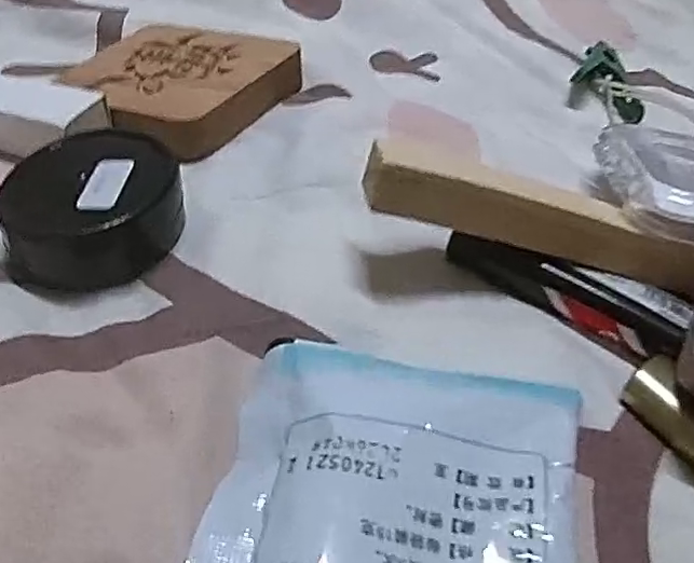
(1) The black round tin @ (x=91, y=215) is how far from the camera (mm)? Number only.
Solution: 147
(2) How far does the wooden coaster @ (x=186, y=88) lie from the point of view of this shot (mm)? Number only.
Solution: 200
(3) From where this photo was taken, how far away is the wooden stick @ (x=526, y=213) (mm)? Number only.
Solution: 142
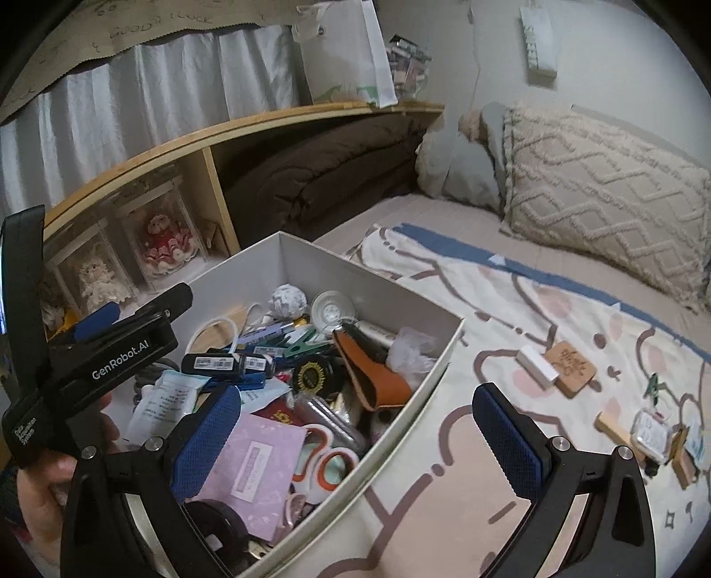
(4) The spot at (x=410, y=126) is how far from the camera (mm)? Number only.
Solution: 672
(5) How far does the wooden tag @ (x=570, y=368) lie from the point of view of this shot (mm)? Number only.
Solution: 272
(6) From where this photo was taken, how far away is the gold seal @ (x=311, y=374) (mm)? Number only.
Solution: 244
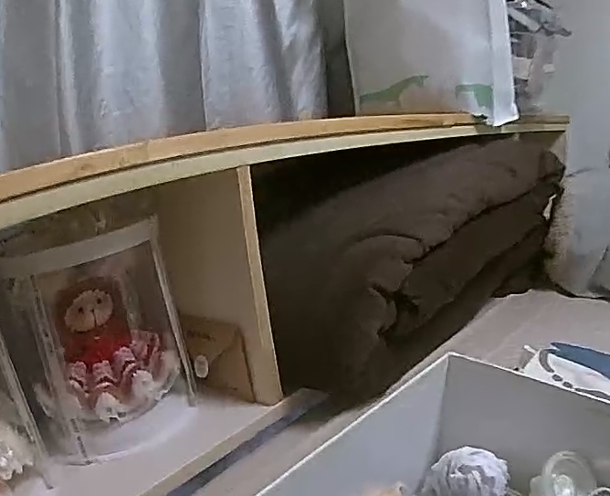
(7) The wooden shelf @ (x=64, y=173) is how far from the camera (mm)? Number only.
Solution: 386
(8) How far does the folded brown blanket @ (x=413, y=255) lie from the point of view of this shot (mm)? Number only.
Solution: 599
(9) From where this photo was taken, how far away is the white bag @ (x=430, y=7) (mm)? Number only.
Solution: 837
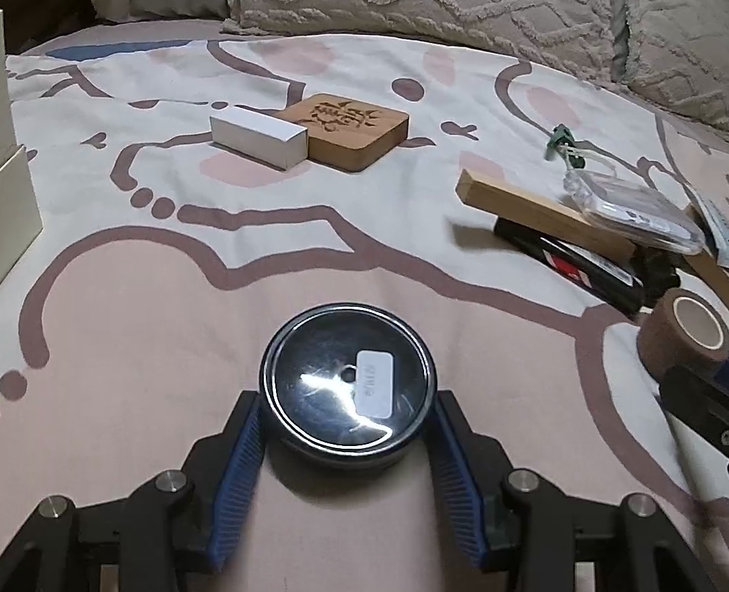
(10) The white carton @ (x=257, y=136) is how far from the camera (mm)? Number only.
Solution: 213
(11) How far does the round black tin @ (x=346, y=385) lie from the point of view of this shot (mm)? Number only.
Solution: 106
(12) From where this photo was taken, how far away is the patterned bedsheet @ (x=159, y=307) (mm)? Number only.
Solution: 138
